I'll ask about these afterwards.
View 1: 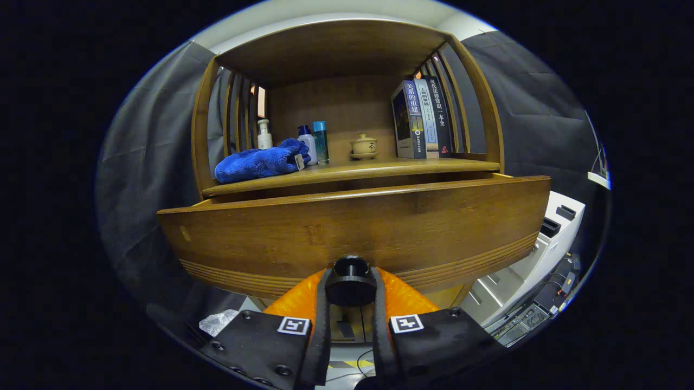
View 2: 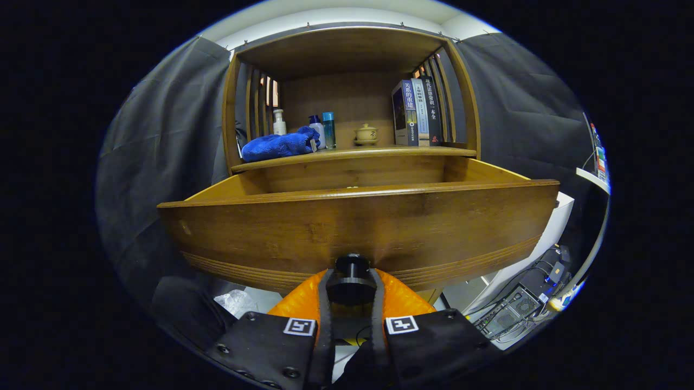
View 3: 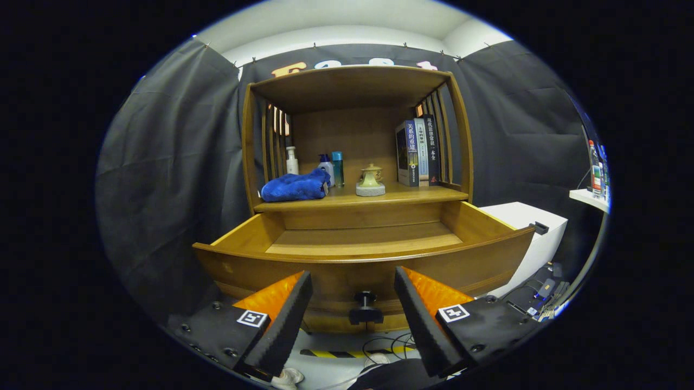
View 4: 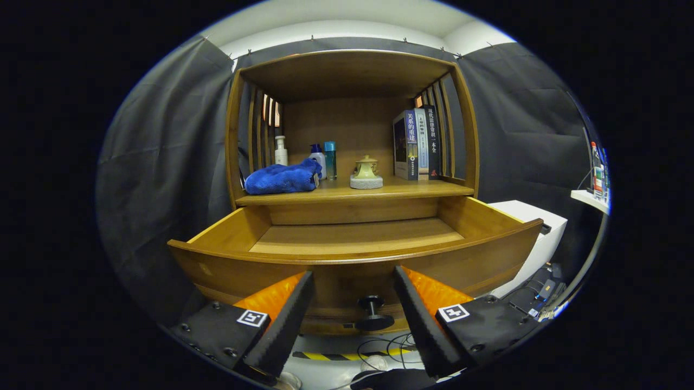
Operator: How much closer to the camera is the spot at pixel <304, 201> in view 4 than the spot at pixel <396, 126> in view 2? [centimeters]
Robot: 23.5 centimetres
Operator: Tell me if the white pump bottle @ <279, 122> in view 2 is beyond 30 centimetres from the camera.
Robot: Yes
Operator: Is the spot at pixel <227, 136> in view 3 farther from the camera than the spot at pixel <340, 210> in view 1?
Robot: Yes
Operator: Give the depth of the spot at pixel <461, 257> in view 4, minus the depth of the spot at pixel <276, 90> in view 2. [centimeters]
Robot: -37.5 centimetres
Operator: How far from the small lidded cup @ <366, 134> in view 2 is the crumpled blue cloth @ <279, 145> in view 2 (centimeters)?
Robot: Approx. 31.6 centimetres
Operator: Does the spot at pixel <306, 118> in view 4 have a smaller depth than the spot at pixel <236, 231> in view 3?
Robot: No
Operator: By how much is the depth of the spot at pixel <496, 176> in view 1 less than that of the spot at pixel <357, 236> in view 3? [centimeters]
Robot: 26.7 centimetres
